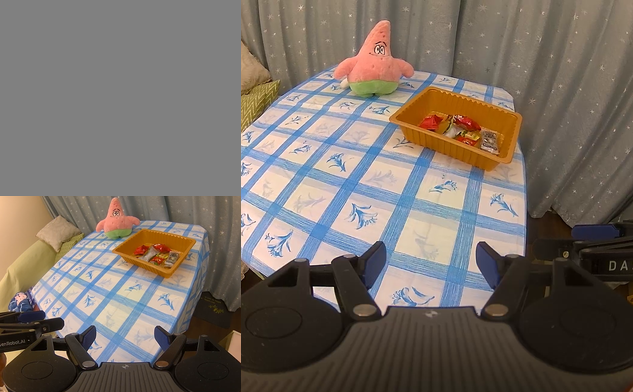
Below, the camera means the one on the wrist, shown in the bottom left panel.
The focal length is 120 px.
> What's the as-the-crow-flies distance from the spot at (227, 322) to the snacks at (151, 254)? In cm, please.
102.7 centimetres
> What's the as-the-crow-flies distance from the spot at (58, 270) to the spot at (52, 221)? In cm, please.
108.8 centimetres
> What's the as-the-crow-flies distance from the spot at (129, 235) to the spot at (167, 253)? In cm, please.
32.5 centimetres
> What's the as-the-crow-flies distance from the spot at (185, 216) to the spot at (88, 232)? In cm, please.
115.2 centimetres
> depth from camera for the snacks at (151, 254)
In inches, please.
18.5 inches
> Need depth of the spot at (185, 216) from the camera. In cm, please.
65.2 centimetres
